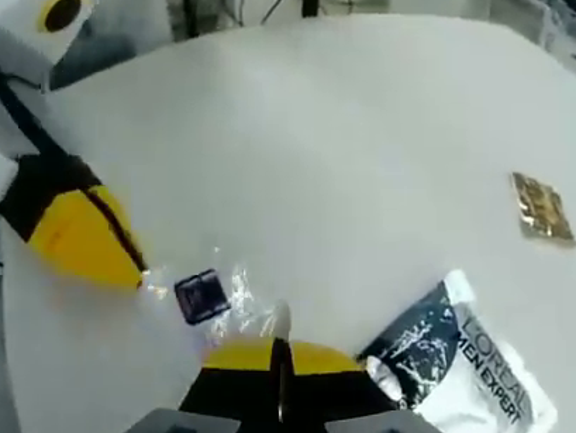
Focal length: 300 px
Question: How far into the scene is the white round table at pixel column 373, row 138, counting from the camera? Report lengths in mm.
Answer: Close to 209 millimetres.

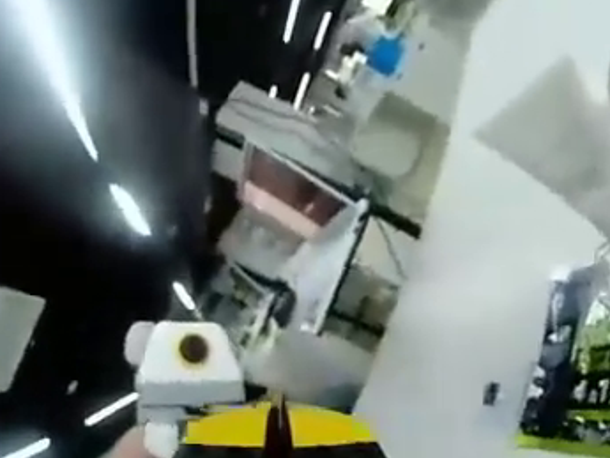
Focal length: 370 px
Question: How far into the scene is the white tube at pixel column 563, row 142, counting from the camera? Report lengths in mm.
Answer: Close to 118 millimetres.

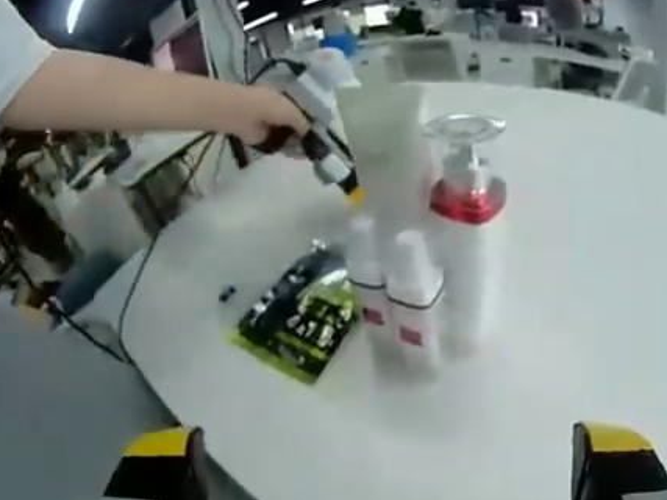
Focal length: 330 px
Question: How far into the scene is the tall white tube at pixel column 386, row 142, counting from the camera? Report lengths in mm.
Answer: Close to 182 millimetres.

